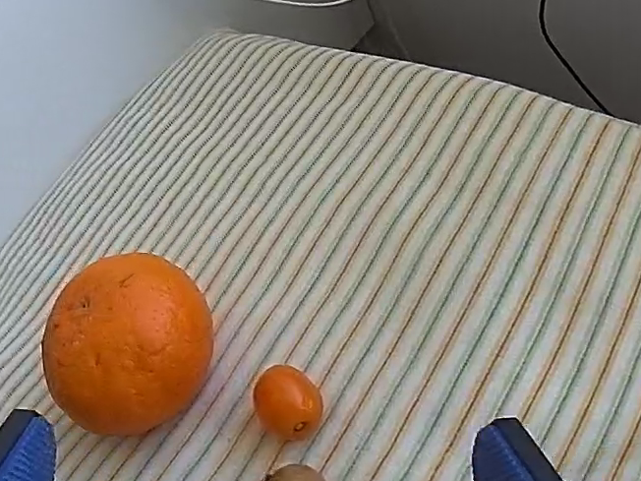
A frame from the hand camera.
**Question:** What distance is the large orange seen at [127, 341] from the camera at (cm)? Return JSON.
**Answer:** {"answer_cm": 20.6}

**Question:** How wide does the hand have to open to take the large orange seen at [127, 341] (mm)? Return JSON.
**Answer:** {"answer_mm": 64}

